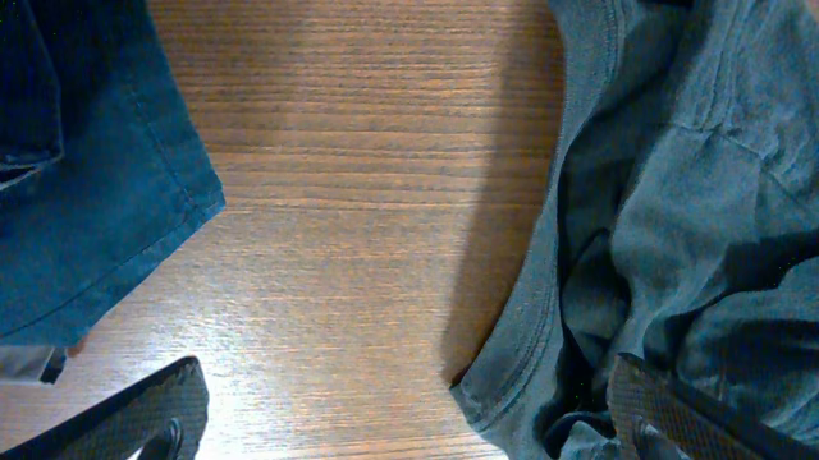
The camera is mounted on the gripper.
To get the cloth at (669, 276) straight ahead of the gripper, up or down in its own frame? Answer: down
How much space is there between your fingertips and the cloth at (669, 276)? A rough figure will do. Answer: approx. 15 cm
